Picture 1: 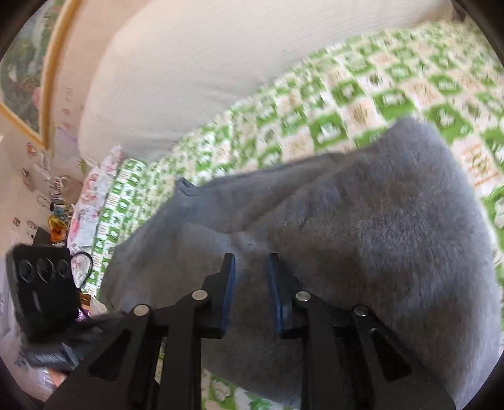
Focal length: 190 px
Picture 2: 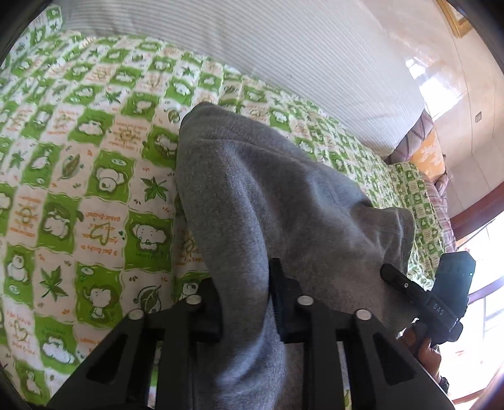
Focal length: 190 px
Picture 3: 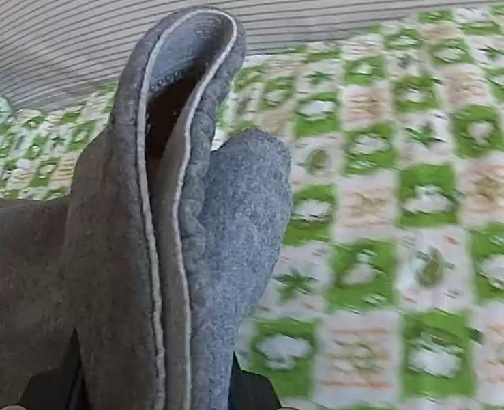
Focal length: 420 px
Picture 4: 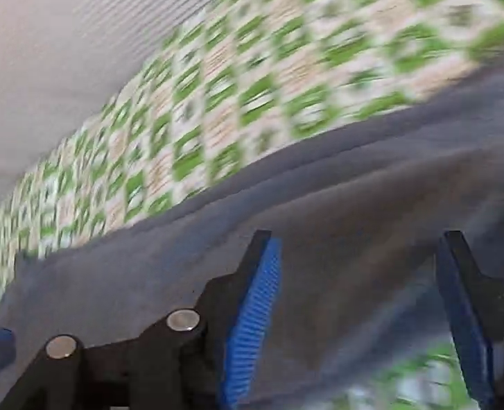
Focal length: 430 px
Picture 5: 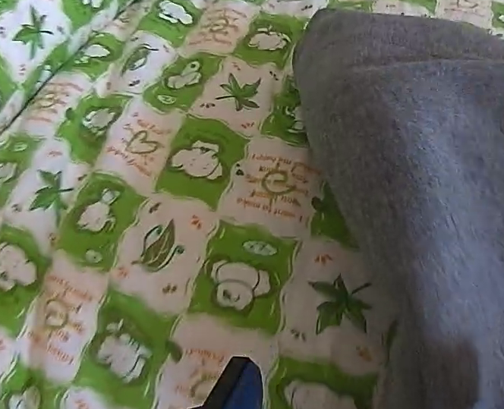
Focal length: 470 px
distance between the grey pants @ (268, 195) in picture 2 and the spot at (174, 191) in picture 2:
3.1 inches
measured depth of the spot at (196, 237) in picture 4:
11.9 inches
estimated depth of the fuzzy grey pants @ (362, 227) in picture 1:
3.6 inches
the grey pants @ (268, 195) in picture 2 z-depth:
5.4 inches
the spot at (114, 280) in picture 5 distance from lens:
7.3 inches
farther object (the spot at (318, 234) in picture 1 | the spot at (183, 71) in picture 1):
The spot at (183, 71) in picture 1
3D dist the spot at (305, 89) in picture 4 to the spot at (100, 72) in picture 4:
16.8 inches
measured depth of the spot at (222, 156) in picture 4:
13.4 inches
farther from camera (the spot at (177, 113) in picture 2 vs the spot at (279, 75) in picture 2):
The spot at (279, 75) in picture 2
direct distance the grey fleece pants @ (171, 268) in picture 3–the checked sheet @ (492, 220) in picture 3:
7.6 inches
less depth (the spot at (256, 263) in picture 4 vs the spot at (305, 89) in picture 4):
The spot at (256, 263) in picture 4
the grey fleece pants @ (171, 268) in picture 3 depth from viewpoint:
3.3 inches
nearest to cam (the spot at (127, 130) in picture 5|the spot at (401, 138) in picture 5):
The spot at (401, 138) in picture 5
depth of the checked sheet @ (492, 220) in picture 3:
8.1 inches
